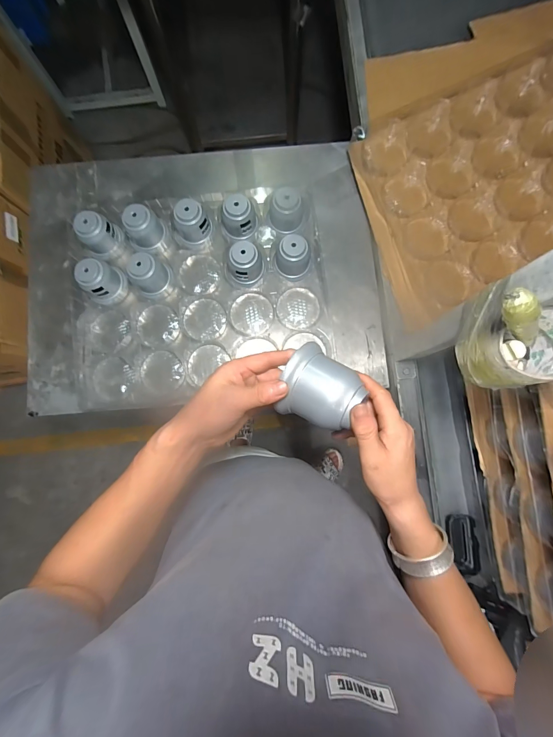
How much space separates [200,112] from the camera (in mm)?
1528

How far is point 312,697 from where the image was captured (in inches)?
7.31

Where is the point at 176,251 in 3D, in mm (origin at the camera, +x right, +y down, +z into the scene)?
(-237, -279, 761)

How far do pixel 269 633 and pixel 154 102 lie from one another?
2234mm

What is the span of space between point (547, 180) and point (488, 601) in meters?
0.87

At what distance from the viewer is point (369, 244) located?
776mm

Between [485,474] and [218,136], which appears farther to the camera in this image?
[218,136]

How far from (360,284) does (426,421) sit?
1.100ft

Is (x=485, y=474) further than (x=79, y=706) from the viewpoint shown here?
Yes

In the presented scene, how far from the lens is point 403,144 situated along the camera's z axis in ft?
2.40

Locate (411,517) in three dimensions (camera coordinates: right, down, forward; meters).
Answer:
(0.139, 0.153, 0.329)

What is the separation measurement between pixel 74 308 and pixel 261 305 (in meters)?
0.41

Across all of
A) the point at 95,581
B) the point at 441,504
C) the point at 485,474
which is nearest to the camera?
the point at 95,581

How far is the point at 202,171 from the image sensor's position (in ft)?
2.56

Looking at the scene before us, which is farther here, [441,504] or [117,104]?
[117,104]

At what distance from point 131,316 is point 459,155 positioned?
82.5 cm

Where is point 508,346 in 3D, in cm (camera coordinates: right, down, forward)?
(22.5, -2.1, 31.1)

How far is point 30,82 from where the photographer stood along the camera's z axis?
1.21m

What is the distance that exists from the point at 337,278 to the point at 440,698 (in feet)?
2.23

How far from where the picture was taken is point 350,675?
204mm

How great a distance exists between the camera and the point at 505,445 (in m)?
0.51

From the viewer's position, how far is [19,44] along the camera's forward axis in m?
1.30

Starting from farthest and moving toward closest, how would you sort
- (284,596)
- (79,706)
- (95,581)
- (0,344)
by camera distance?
(0,344) > (95,581) > (284,596) > (79,706)
